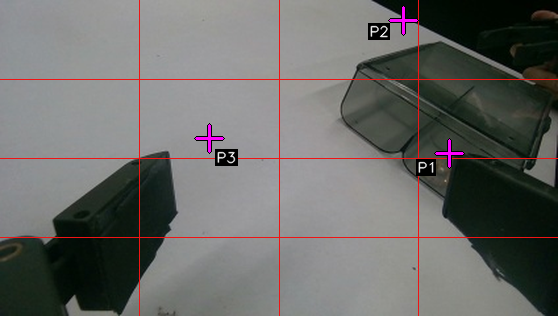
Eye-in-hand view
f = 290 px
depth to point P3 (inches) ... 7.2
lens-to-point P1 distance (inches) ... 7.4
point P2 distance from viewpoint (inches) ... 23.5
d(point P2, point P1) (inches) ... 20.5
